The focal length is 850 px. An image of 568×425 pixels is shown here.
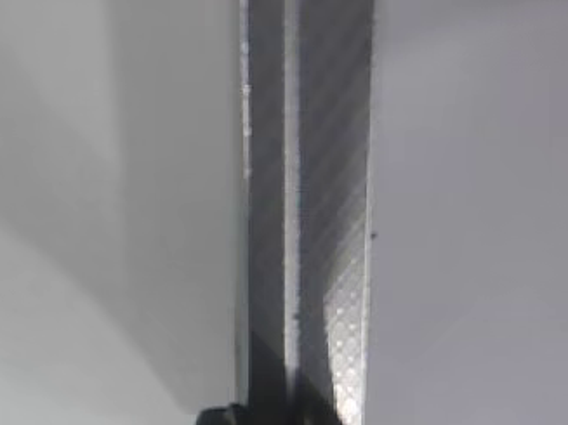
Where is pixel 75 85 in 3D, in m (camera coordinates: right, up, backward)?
(-0.025, 0.015, -0.104)

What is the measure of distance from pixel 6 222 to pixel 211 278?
0.091ft

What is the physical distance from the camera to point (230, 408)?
0.376ft

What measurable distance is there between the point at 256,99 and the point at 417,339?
4.2 cm

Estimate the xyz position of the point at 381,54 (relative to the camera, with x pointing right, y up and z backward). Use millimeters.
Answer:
(12, 19, -107)

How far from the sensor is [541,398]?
12.8 centimetres

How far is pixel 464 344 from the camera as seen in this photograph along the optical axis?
123 mm

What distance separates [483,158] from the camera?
0.372 ft

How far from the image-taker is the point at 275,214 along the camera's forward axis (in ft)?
0.368

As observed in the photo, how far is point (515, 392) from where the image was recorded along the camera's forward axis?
12.7 centimetres

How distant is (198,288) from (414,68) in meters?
0.040

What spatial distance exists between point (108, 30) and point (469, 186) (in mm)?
51

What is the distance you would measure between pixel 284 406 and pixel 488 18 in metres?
0.058

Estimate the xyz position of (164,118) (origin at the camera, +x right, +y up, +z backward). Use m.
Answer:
(-0.015, 0.012, -0.107)

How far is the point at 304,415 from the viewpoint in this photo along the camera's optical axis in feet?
0.363

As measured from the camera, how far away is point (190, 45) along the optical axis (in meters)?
0.104

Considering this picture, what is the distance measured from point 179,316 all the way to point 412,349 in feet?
0.111

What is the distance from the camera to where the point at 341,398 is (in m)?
0.122
